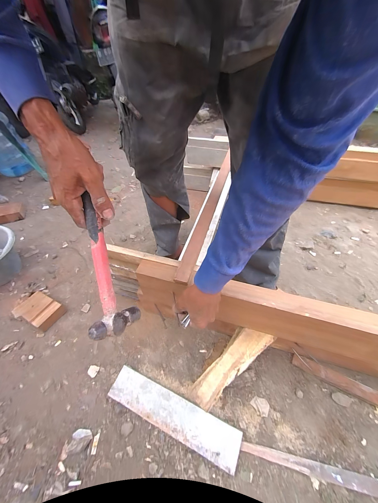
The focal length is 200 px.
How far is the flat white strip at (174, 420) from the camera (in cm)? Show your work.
Edges: (117, 376), (239, 456)
Actual span ~ 36.9 cm
Span in pixels = sqrt((239 - 117)**2 + (456 - 376)**2) = 146 px
Distance = focal length * actual span / span in pixels = 200 * 36.9 / 146 = 50.5 cm
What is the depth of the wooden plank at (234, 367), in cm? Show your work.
Edges: (259, 331), (193, 402)
Actual span ~ 23.6 cm
Span in pixels = sqrt((259 - 193)**2 + (402 - 331)**2) = 97 px
Distance = focal length * actual span / span in pixels = 200 * 23.6 / 97 = 48.7 cm
